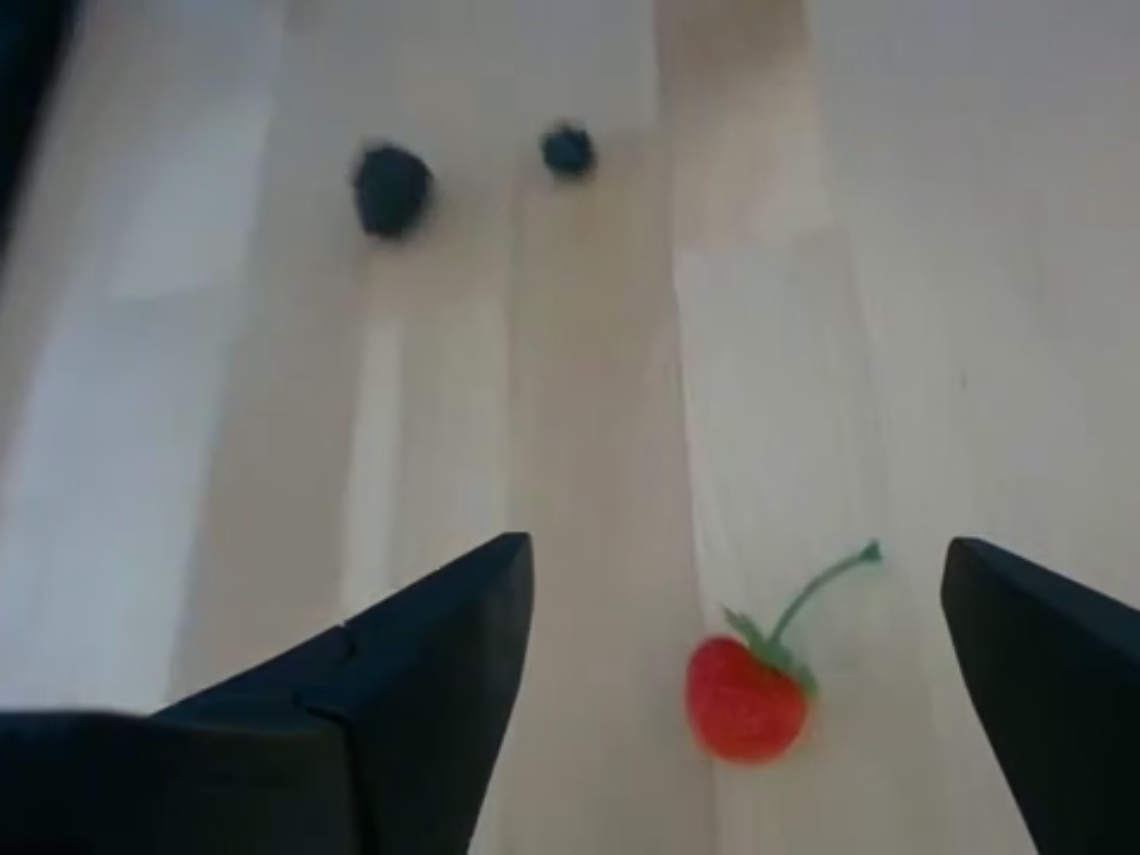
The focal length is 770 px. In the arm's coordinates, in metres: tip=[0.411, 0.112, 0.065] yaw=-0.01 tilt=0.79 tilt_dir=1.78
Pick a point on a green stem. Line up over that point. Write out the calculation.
Green stem: pixel (789, 613)
Where the gripper would land: (790, 648)
Offset right in the picture ≈ 0.000 m
Offset up in the picture ≈ 0.008 m
Picture right, in the arm's axes = (cos(yaw), sin(yaw)) = (cos(-0.01), sin(-0.01)) = (1.000, -0.010)
Picture up, in the arm's axes = (-sin(yaw), cos(yaw)) = (0.010, 1.000)
Move = offset right × picture right + offset up × picture up = 0.000 × (1.000, -0.010) + 0.008 × (0.010, 1.000) = (0.000, 0.008) m
Target = tip + move = (0.411, 0.112) + (0.000, 0.008) = (0.411, 0.120) m
Distance to move = √(0.000² + 0.008²) = 0.008 m
Lined up before moving (within 0.02 m)? 0.008 < 0.02, so yes
